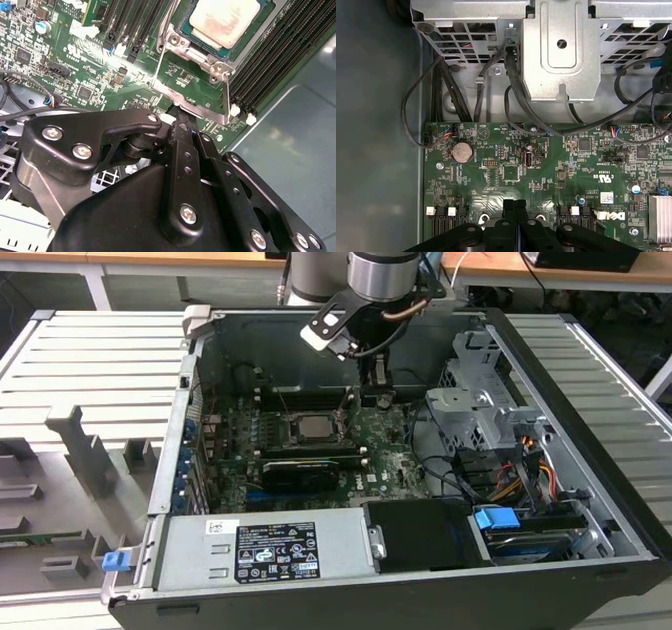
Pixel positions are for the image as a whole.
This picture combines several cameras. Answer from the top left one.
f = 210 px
Operator: How far is the socket near (176,39) from me, looking through this camera? Report lengths in millimeters. Tell me briefly.
Robot: Roughly 168 millimeters from the viewpoint.
Operator: Range to the spot at pixel (141,84)? Report lengths in millimeters. Tell me briefly.
Robot: It's roughly 197 millimeters from the lens.
Operator: For this image, is the spot at pixel (205,76) less than 100 millimeters away from the camera? True or false?
Robot: false
Operator: distance from the socket near (176,39) to the spot at pixel (128,96)? Report lengths in millimeters. Tell me briefly.
Robot: Around 71 millimeters, point to point.
Operator: distance from camera to the spot at pixel (334,97)? Report lengths in millimeters. Tell me briefly.
Robot: About 151 millimeters.
